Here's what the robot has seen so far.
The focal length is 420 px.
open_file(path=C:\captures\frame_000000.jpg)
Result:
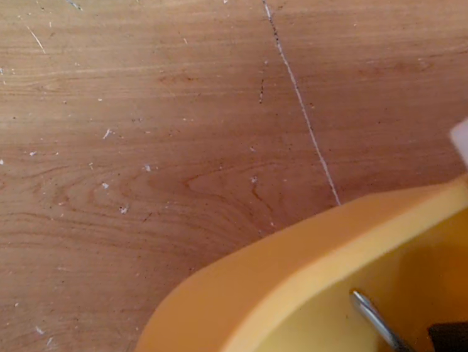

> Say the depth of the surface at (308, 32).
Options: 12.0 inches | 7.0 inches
12.0 inches
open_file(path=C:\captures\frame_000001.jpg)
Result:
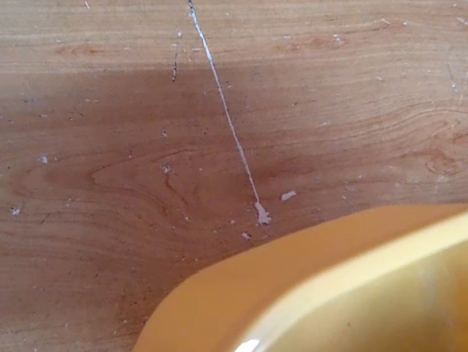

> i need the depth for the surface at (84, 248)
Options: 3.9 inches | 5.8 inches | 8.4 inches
8.4 inches
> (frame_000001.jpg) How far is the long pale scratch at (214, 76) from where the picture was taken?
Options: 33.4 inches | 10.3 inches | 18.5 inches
10.3 inches
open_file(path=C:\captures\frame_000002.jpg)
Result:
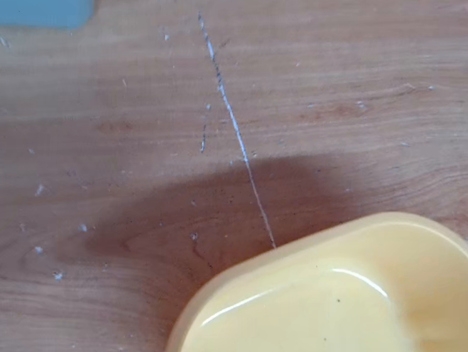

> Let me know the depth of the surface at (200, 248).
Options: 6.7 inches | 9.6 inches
9.6 inches
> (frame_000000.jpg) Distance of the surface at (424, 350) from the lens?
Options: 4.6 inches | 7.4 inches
7.4 inches
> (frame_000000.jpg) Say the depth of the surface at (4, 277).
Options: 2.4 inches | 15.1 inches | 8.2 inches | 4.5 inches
8.2 inches
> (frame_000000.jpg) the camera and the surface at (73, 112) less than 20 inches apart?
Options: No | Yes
Yes
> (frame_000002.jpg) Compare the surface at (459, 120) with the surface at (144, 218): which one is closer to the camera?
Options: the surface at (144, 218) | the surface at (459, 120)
the surface at (144, 218)
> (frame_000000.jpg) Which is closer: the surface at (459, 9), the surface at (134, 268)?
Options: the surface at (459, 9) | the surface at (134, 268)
the surface at (134, 268)
